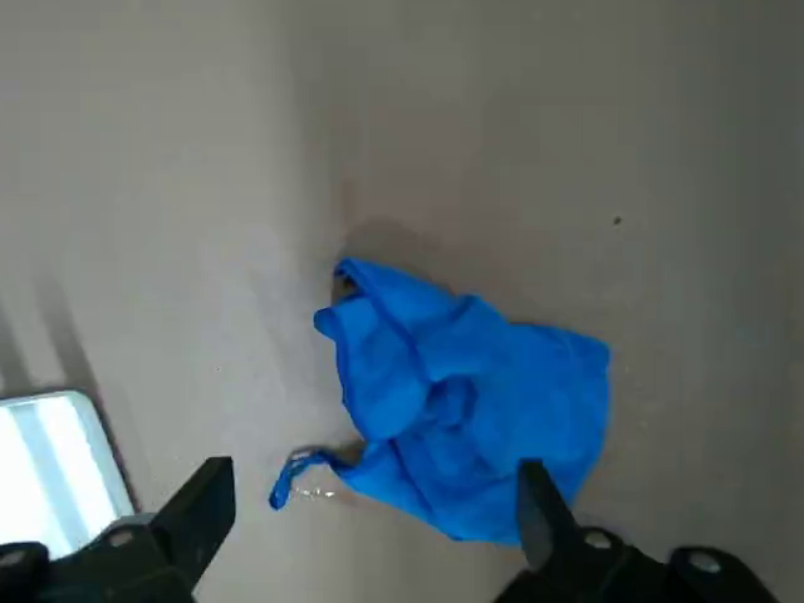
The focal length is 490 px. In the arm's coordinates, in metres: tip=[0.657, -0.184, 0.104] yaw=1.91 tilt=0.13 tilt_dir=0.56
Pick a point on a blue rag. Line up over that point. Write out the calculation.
Blue rag: at (459, 392)
Where the gripper would land: (384, 376)
Gap right in the picture ≈ 0.037 m
Gap up in the picture ≈ -0.014 m
Picture right, in the arm's axes = (cos(yaw), sin(yaw)) = (cos(1.91), sin(1.91)) = (-0.333, 0.943)
Picture up, in the arm's axes = (-sin(yaw), cos(yaw)) = (-0.943, -0.333)
Move = gap right × picture right + gap up × picture up = 0.037 × (-0.333, 0.943) + (-0.014) × (-0.943, -0.333) = (0.001, 0.040) m
New position = tip + move = (0.657, -0.184) + (0.001, 0.040) = (0.658, -0.144) m
Length of the move = √(0.001² + 0.040²) = 0.040 m
Lined up to begin with (within 0.02 m)? 0.040 ≥ 0.02, so no
